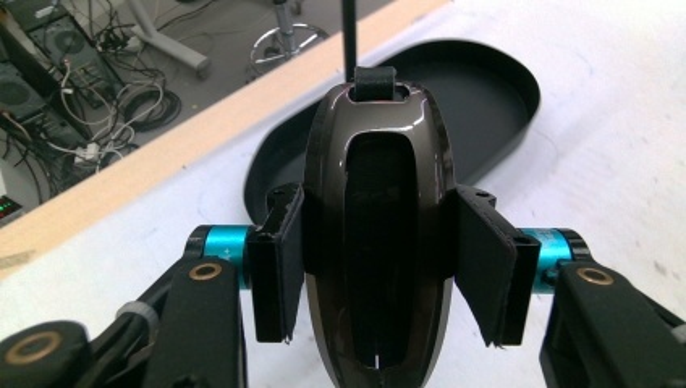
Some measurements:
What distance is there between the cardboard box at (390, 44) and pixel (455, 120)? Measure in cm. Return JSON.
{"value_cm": null}
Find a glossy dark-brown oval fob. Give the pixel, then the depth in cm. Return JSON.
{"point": [376, 243], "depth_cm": 8}
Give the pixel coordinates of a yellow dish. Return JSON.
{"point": null}
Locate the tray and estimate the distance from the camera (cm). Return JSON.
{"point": [494, 97], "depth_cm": 36}
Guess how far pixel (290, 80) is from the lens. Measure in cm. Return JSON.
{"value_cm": 42}
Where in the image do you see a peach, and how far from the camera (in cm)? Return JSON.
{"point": null, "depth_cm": null}
